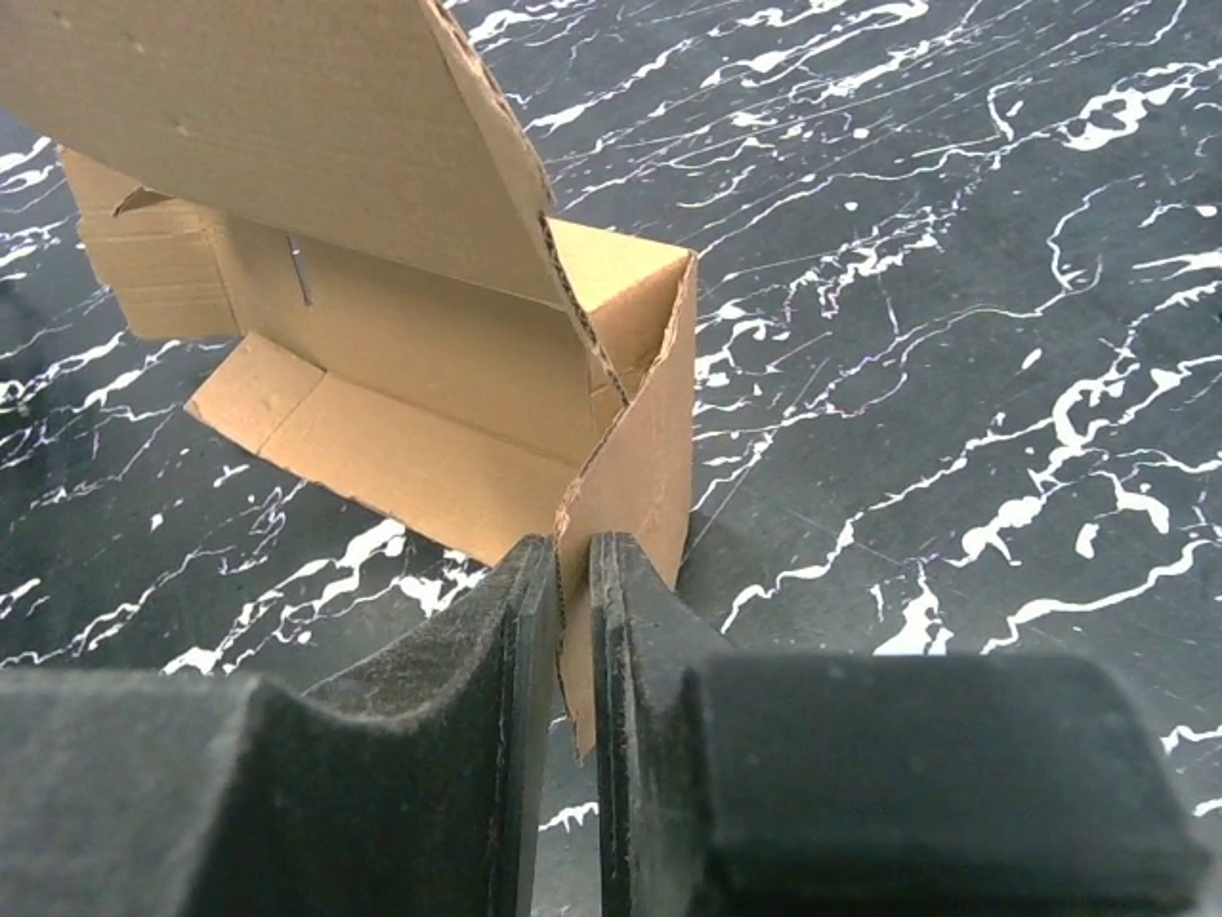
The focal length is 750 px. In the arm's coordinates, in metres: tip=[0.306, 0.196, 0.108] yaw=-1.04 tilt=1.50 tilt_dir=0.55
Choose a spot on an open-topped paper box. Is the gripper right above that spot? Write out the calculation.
Open-topped paper box: pixel (308, 176)
Spot straight below the gripper: (571, 550)
Gap right in the picture ≈ -0.053 m
Gap up in the picture ≈ 0.080 m
Picture right, in the arm's axes = (cos(yaw), sin(yaw)) = (cos(-1.04), sin(-1.04)) = (0.506, -0.862)
Picture up, in the arm's axes = (-sin(yaw), cos(yaw)) = (0.862, 0.506)
Move = gap right * picture right + gap up * picture up = -0.053 * (0.506, -0.862) + 0.080 * (0.862, 0.506) = (0.042, 0.086) m
Target = tip + move = (0.306, 0.196) + (0.042, 0.086) = (0.348, 0.282) m
Distance to move = sqrt(0.042^2 + 0.086^2) = 0.096 m
Lined up (within 0.02 m)? 0.096 >= 0.02, so no
